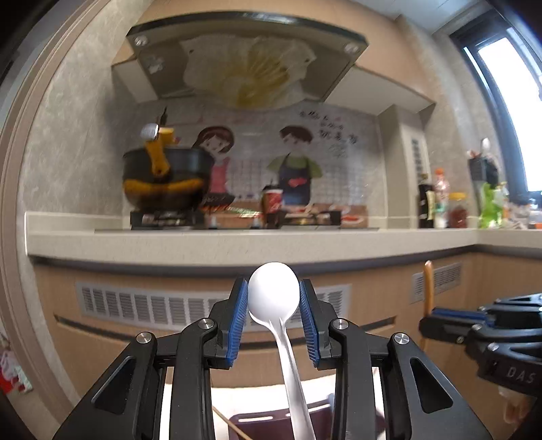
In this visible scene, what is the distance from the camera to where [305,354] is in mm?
378

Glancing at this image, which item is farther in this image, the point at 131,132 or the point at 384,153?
the point at 384,153

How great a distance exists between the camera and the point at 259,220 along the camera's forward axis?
36.54 inches

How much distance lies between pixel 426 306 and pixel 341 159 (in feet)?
3.290

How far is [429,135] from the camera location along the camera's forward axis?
83.3cm

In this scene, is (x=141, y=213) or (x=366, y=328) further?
(x=141, y=213)

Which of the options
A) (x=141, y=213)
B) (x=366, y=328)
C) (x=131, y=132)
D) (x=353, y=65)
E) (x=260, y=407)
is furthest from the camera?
(x=131, y=132)

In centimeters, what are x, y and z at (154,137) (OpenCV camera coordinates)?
(-20.3, -15.8, 29.4)

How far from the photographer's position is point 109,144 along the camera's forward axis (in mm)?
639

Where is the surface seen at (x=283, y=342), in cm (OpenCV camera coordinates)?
(0.7, 6.7, 11.0)

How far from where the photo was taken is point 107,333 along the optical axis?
0.310 metres

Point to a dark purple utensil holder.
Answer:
[261, 418]

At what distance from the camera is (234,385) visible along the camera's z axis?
35.1 cm

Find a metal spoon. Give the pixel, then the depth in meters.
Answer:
(273, 291), 0.119 meters

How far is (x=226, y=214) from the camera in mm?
907

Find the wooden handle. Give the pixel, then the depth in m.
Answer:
(429,288), 0.117 m

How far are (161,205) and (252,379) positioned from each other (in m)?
0.491

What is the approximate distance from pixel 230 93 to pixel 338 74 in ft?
1.625

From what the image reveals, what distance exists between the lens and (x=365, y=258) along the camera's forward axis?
367 mm

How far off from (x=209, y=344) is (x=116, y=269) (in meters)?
0.366
